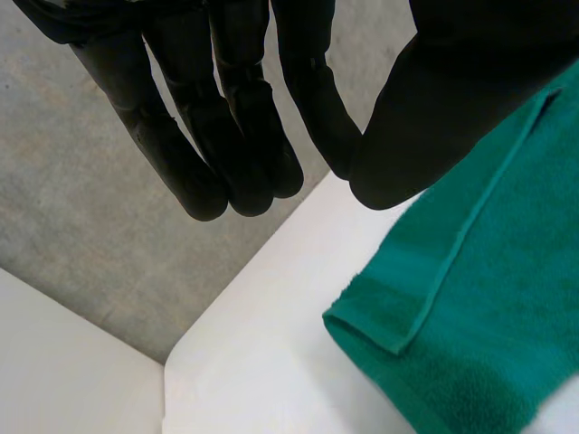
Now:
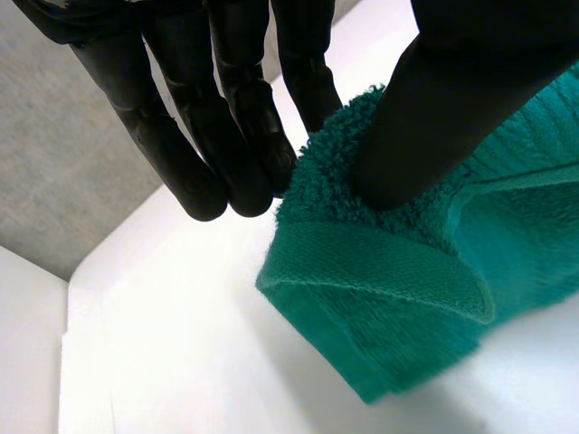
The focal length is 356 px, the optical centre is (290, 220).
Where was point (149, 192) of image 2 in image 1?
[230, 277]
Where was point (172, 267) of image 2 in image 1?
[256, 351]
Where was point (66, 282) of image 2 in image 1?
[162, 366]
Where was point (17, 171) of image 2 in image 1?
[125, 269]
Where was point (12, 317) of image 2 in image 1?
[122, 402]
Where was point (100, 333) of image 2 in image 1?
[195, 417]
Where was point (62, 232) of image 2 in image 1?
[159, 320]
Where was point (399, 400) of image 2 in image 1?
out of view
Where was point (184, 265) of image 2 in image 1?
[267, 349]
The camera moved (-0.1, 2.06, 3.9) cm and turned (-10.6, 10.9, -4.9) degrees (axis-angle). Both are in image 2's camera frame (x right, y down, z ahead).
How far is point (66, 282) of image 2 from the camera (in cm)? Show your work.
Same point in image 1: (162, 366)
Lens distortion: small
With the camera's turn undone = (162, 366) rotated by (10.6, -10.9, 4.9) degrees = (79, 289)
Shift in x = 79 - 66 = 13 px
Pixels from centre = 79 - 290 = -211 px
Depth = (focal length * move right - pixels from centre * move ahead) / shift = (356 * (-0.1) - (-211) * 3.9) / 13 = (-35.6 - (-822.9)) / 13 = 787.3 / 13 = 60.6 cm
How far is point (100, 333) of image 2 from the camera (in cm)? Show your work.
Same point in image 1: (195, 417)
Lens distortion: small
With the camera's turn undone = (195, 417) rotated by (10.6, -10.9, 4.9) degrees = (115, 338)
Shift in x = 115 - 100 = 15 px
Pixels from centre = 115 - 290 = -175 px
Depth = (focal length * move right - pixels from centre * move ahead) / shift = (356 * (-0.1) - (-175) * 3.9) / 15 = (-35.6 - (-682.5)) / 15 = 646.9 / 15 = 43.1 cm
